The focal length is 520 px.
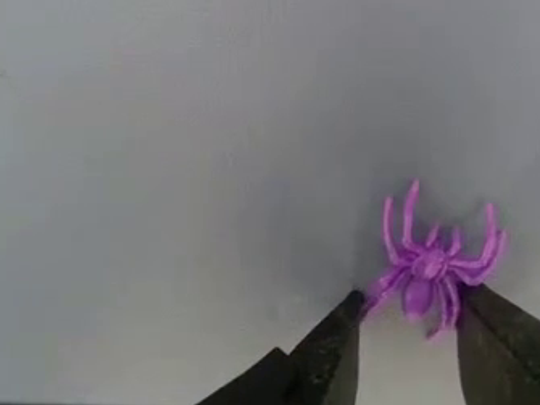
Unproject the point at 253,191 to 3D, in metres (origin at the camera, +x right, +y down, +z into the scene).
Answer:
(-0.003, -0.002, 0.098)

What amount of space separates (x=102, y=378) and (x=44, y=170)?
1.80 inches

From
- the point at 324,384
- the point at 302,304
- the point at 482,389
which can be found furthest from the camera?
the point at 302,304

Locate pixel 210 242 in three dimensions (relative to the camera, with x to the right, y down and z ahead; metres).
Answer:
(-0.011, 0.008, 0.102)

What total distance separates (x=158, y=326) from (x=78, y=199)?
30 mm

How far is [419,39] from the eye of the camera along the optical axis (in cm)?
8.7

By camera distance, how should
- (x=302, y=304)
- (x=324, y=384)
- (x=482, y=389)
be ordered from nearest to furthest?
(x=324, y=384) < (x=482, y=389) < (x=302, y=304)

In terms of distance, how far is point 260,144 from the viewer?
0.095 m

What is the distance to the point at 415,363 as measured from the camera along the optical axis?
0.110m

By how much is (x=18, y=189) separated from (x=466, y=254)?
0.085 meters

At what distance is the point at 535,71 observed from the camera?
8.7 cm

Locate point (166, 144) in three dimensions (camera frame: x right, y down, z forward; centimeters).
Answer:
(-1.8, -1.0, 9.6)

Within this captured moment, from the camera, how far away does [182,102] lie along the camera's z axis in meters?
0.093

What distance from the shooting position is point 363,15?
86 millimetres

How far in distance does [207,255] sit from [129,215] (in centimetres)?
1.6

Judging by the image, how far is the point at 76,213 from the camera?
0.102 m

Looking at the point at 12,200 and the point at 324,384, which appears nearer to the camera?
the point at 324,384

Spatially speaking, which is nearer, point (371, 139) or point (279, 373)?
point (279, 373)

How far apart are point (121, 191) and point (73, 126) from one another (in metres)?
0.014

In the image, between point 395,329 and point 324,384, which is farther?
point 395,329

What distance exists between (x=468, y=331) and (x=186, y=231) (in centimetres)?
5.5

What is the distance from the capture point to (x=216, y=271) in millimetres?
105

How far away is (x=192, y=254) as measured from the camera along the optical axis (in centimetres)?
10.3
